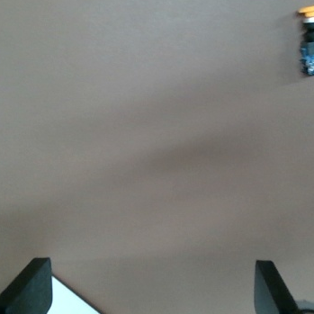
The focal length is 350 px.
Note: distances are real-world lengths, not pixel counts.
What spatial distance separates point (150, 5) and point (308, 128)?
0.847ft

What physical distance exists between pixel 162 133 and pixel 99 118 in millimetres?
86

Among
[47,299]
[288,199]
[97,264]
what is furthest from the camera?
[97,264]

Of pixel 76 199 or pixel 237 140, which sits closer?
pixel 237 140

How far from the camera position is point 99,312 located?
566 mm

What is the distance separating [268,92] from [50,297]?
0.349 m

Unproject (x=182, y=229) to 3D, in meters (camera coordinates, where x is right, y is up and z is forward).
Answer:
(0.037, -0.106, 0.513)

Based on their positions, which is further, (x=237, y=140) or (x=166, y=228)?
(x=166, y=228)

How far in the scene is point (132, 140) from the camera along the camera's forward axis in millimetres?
475

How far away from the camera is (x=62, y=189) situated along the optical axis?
1.659 feet

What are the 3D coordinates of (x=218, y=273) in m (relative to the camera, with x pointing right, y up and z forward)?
(0.095, -0.176, 0.532)

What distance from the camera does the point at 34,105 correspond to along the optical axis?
47.0 cm

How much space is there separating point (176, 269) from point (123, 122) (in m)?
0.238

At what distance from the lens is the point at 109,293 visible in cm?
55.6

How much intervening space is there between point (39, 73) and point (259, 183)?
32.9 cm

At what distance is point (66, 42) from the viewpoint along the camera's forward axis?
1.447 ft

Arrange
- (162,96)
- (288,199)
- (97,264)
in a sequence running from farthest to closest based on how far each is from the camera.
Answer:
(97,264)
(288,199)
(162,96)

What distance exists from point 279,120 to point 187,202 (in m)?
0.170

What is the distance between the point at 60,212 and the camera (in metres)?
0.518

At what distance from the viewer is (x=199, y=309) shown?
555mm

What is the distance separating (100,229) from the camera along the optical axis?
522 millimetres

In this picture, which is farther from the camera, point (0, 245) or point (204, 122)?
point (0, 245)

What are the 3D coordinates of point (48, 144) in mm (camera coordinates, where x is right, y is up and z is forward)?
(-147, 18, 486)
